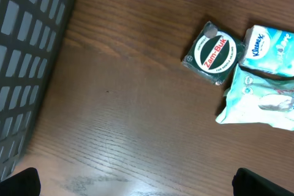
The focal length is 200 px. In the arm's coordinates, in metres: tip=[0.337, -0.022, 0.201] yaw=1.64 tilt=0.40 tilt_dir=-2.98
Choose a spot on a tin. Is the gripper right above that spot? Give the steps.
Tin: pixel (214, 53)
Going straight down, the gripper lands at: (138, 123)
Offset right in the picture ≈ 0.100 m
Offset up in the picture ≈ 0.101 m
Picture right, in the arm's axes = (cos(yaw), sin(yaw)) = (cos(1.64), sin(1.64)) = (-0.069, 0.998)
Picture up, in the arm's axes = (-sin(yaw), cos(yaw)) = (-0.998, -0.069)
Move = offset right × picture right + offset up × picture up = 0.100 × (-0.069, 0.998) + 0.101 × (-0.998, -0.069) = (-0.108, 0.093) m
Target = tip + move = (0.337, -0.022) + (-0.108, 0.093) = (0.229, 0.071) m
Length of the move = √((-0.108)² + 0.093²) = 0.143 m
Lined up (within 0.02 m)? 0.143 ≥ 0.02, so no
